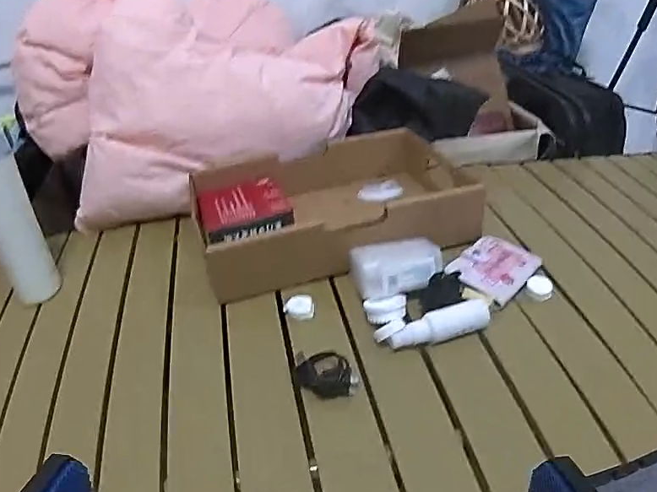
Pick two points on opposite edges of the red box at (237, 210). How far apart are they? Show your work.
Physical span ≈ 10.7 cm
Edges: (200, 220), (287, 199)
Span in the image = √((287 − 200)² + (220 − 199)²) = 89 px
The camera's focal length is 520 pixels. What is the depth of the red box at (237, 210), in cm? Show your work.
Depth = focal length × physical span ÷ span in the image = 520 × 10.7 ÷ 89 = 62.5 cm
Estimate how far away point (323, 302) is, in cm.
51.9
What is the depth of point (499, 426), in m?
0.382
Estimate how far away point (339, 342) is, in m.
0.473
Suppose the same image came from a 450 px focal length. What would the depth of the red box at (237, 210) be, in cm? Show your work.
Depth = focal length × physical span ÷ span in the image = 450 × 10.7 ÷ 89 = 54.1 cm
